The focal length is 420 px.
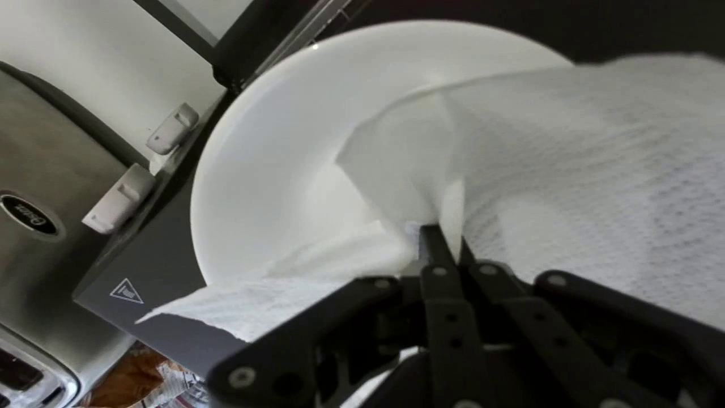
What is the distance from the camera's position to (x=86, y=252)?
30.9 cm

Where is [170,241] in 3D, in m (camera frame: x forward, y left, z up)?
(0.183, 0.086, -0.015)

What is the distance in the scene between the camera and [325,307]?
10.8 cm

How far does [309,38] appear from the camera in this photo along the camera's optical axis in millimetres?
256

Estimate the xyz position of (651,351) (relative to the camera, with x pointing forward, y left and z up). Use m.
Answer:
(0.099, -0.068, -0.034)

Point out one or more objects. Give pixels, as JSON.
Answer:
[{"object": "towel", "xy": [555, 164]}, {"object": "plate", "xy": [266, 153]}]

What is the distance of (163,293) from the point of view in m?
0.200

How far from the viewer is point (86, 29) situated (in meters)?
0.331

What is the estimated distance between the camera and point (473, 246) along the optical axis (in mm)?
164

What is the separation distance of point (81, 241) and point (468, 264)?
30.0 cm

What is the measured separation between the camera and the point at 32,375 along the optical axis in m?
0.290

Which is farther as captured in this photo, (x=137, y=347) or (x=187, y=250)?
(x=137, y=347)

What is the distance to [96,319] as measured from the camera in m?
0.298

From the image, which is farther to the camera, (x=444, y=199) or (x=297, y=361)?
(x=444, y=199)

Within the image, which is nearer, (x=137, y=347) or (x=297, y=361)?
(x=297, y=361)

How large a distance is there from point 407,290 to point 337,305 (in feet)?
0.085

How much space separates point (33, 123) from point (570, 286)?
386 millimetres

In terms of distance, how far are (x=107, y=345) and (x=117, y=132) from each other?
19.0 centimetres
